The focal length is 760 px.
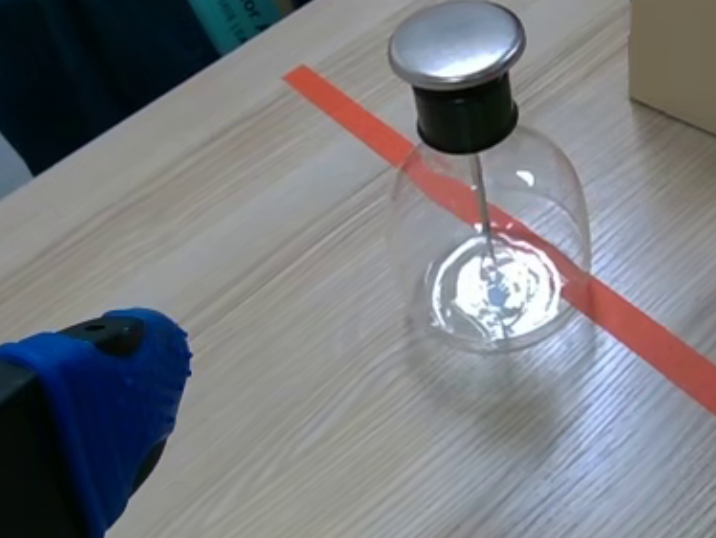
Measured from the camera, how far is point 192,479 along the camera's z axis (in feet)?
1.198

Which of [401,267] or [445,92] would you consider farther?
[401,267]

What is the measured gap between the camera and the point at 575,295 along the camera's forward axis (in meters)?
0.350

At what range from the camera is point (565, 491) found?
0.310 meters

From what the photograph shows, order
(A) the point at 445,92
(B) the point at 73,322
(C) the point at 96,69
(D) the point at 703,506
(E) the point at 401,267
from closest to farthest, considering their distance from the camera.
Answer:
1. (A) the point at 445,92
2. (D) the point at 703,506
3. (E) the point at 401,267
4. (B) the point at 73,322
5. (C) the point at 96,69

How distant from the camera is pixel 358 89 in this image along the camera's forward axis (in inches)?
20.05

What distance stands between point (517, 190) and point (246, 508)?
0.189 m

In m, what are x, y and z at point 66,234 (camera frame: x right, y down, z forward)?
(-0.185, -0.021, 0.499)

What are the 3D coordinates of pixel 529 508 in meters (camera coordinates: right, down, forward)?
(0.073, 0.102, 0.310)

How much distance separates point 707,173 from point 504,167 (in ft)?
0.508

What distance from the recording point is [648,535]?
0.289 metres

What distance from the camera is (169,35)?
58.5 cm

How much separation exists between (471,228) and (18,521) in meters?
0.255

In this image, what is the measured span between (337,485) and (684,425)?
0.513ft

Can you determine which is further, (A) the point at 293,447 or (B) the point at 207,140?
(B) the point at 207,140

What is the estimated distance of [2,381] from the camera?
3.30 inches

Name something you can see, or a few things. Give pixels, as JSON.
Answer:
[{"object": "glass flask", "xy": [483, 201]}]

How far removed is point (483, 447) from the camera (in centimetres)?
33.3
